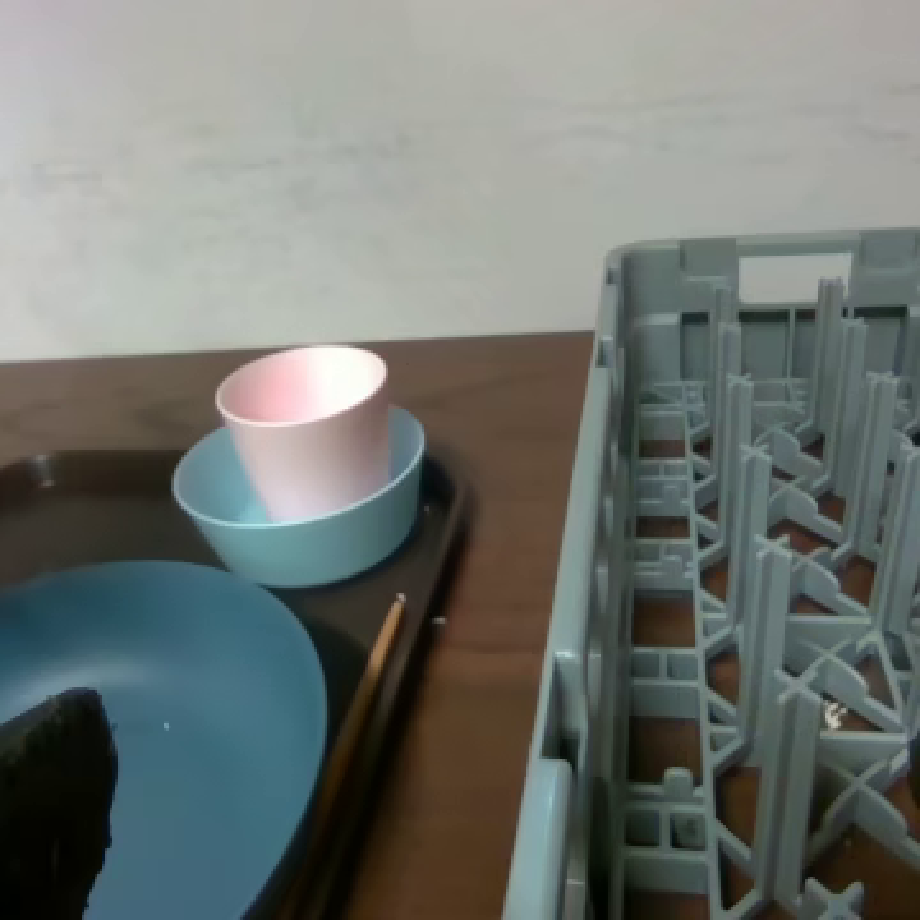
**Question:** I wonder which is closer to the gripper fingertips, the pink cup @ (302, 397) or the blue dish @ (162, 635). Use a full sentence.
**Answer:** Out of the pink cup @ (302, 397) and the blue dish @ (162, 635), the TCP is closer to the blue dish.

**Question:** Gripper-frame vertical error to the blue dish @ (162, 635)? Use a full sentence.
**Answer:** In the gripper's own frame, the vertical correction needed to align with the blue dish @ (162, 635) is 0.126 metres down.

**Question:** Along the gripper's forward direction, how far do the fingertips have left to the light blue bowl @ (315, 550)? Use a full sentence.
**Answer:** Only counting the approach direction, the light blue bowl @ (315, 550) is forward of the fingertip plane by 0.240 metres.

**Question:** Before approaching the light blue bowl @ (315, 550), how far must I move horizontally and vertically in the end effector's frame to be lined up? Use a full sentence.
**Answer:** The alignment correction needed for the light blue bowl @ (315, 550) in the gripper's own frame is 0.084 metres to the left and 0.117 metres down.

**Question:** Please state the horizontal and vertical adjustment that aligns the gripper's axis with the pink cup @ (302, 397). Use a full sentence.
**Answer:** The alignment correction needed for the pink cup @ (302, 397) in the tool frame is 0.096 metres to the left and 0.066 metres down.

